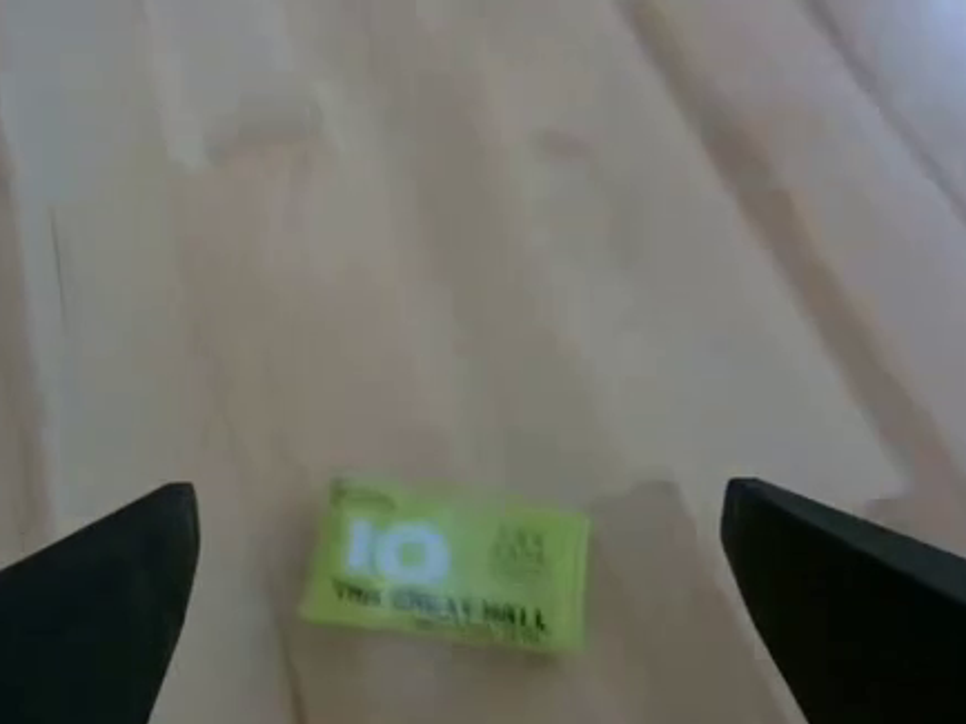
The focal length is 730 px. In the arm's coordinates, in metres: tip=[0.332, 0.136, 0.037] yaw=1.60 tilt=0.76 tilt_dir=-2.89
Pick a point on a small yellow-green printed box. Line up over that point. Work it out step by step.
Small yellow-green printed box: pixel (450, 566)
Where the gripper would land: (501, 557)
Error right in the image ~ -0.010 m
Error up in the image ~ -0.002 m
Image right, in the arm's axes = (cos(yaw), sin(yaw)) = (cos(1.60), sin(1.60)) = (-0.029, 1.000)
Image up, in the arm's axes = (-sin(yaw), cos(yaw)) = (-1.000, -0.029)
Move = error right * image right + error up * image up = -0.010 * (-0.029, 1.000) + (-0.002) * (-1.000, -0.029) = (0.002, -0.010) m
Goal = tip + move = (0.332, 0.136) + (0.002, -0.010) = (0.334, 0.126) m
Length of the move = sqrt(0.002**2 + (-0.010)**2) = 0.010 m
Lined up to begin with (within 0.02 m)? 0.010 < 0.02, so yes
